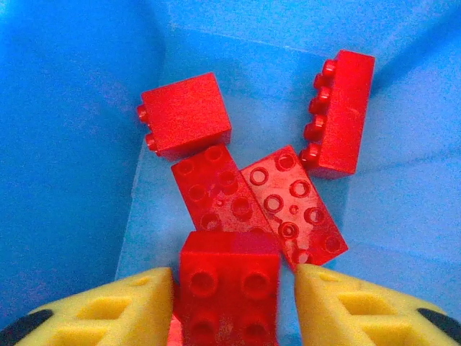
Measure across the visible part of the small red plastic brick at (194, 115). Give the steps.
Actual size ≈ 3.8 cm
Edges: (150, 129), (224, 106)
Apparent size = √((224 − 150)² + (129 − 106)²) = 77 px
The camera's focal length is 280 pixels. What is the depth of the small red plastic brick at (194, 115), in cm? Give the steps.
Depth = focal length × actual size ÷ apparent size = 280 × 3.8 ÷ 77 = 13.8 cm
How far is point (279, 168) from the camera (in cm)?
14.8
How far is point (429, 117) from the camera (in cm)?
11.0
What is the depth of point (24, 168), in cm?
7.7
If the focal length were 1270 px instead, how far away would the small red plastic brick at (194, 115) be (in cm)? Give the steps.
Depth = focal length × actual size ÷ apparent size = 1270 × 3.8 ÷ 77 = 62.7 cm
